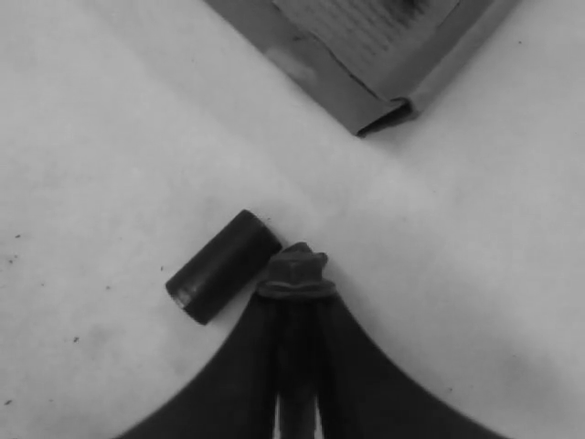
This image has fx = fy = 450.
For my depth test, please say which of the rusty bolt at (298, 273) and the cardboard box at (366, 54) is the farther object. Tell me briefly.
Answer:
Looks like the cardboard box.
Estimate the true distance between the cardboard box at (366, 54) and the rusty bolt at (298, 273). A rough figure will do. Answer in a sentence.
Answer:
My estimate is 91 millimetres.
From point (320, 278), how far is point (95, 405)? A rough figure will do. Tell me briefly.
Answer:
Roughly 82 millimetres.
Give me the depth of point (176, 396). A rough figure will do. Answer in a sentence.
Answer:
Point (176, 396) sits about 72 millimetres away.
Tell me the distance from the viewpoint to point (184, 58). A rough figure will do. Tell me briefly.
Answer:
Depth: 151 millimetres.
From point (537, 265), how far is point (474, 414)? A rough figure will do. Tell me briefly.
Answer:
Close to 58 millimetres.
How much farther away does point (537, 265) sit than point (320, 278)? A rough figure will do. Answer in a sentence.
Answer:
That's about 54 millimetres.
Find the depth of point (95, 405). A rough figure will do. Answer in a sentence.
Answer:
I'd say 137 millimetres.
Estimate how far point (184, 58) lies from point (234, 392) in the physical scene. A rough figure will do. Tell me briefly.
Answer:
About 114 millimetres apart.
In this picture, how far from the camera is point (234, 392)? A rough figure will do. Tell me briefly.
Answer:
Looks like 72 millimetres.
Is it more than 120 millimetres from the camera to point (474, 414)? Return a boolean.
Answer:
true
